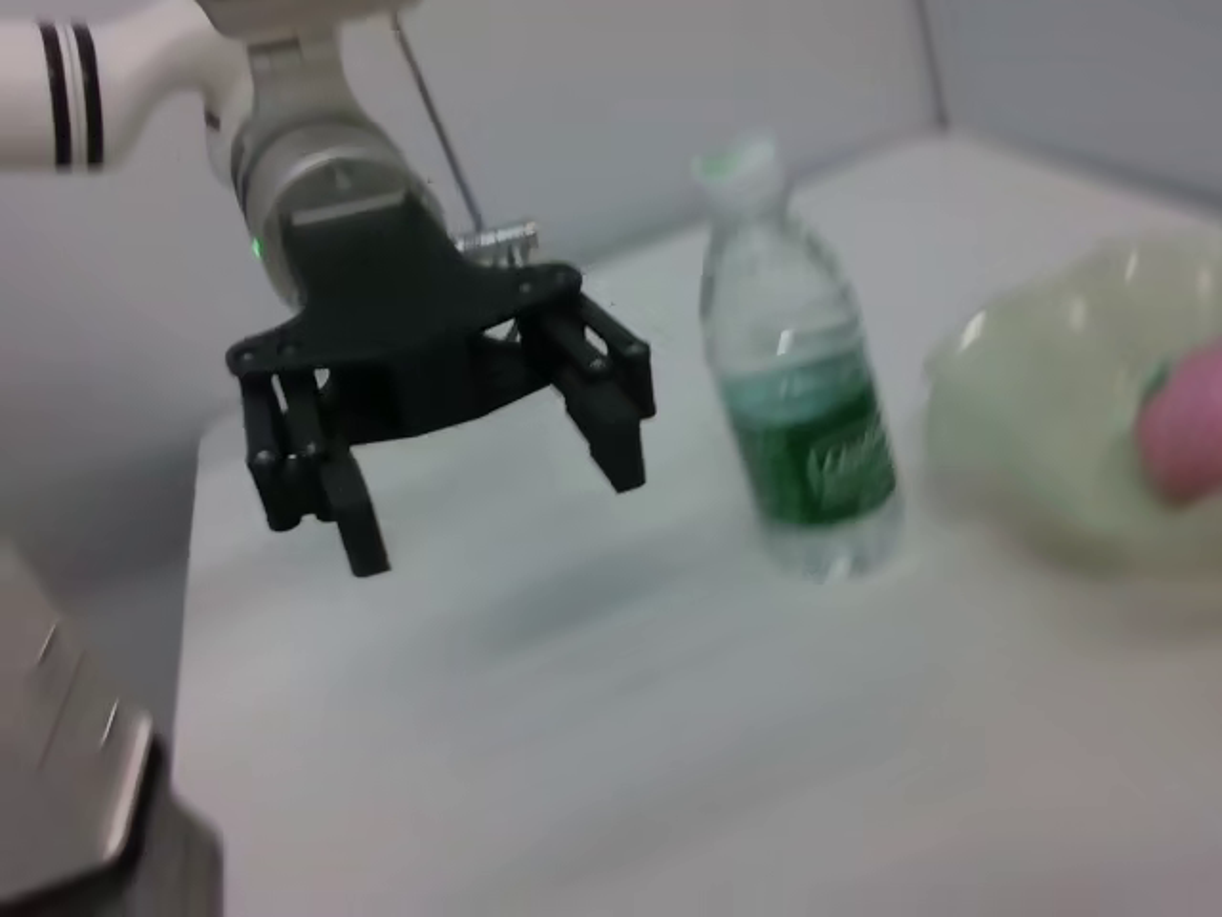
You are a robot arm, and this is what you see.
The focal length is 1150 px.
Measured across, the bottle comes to 0.058m.
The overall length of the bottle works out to 0.177m.
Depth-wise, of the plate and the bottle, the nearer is the bottle.
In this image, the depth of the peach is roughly 0.414m.
